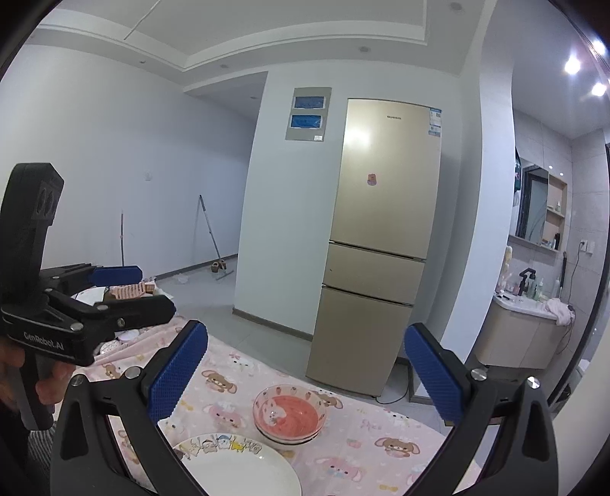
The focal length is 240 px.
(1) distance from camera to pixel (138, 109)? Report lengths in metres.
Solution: 1.684 metres
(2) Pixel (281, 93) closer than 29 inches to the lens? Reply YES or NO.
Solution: NO
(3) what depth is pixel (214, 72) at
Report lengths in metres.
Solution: 1.796 metres
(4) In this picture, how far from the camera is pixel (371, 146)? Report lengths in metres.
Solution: 1.069 metres
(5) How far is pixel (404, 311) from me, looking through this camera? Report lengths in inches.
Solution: 44.6 inches
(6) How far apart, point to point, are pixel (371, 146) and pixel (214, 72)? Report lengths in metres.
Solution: 2.033 metres
